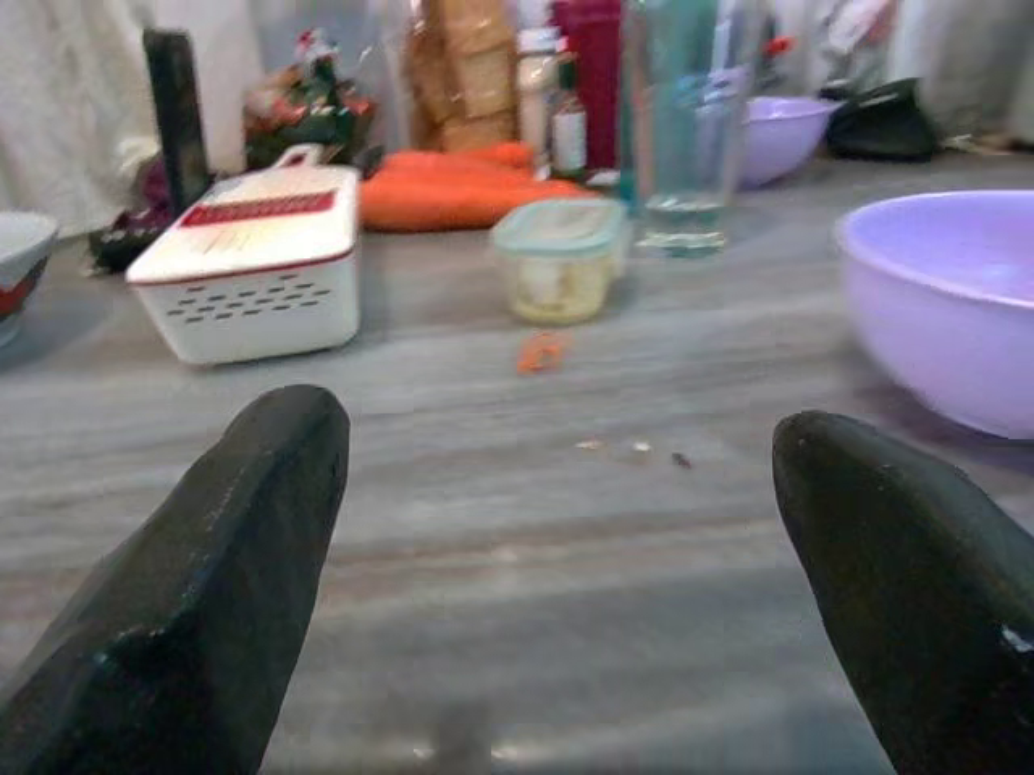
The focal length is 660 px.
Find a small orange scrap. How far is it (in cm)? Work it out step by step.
Pixel: (543, 351)
Endpoints: (521, 353), (563, 353)
Span in the image = 563 - 521 = 42 px
Actual span ≈ 2.0 cm
Distance from the camera = focal length * actual span / span in the image = 660 * 2.0 / 42 = 31.4 cm
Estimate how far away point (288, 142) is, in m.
0.553
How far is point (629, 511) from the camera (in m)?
0.208
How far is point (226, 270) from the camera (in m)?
0.286
